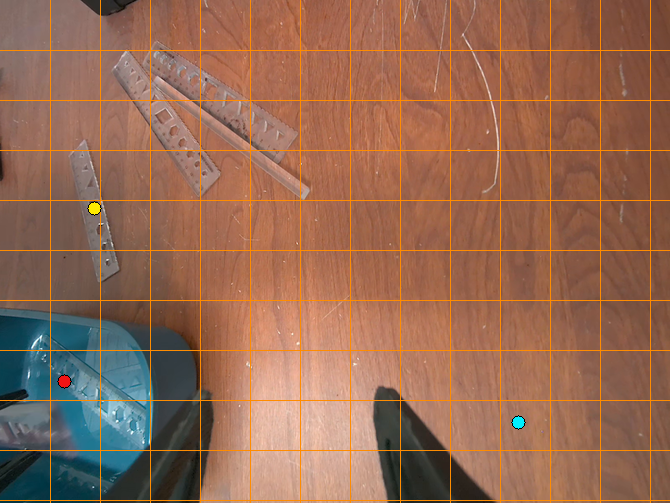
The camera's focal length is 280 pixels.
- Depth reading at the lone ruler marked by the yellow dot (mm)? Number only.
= 273
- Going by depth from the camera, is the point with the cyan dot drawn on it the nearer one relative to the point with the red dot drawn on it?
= yes
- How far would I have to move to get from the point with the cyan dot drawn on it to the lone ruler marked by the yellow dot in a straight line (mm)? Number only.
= 408
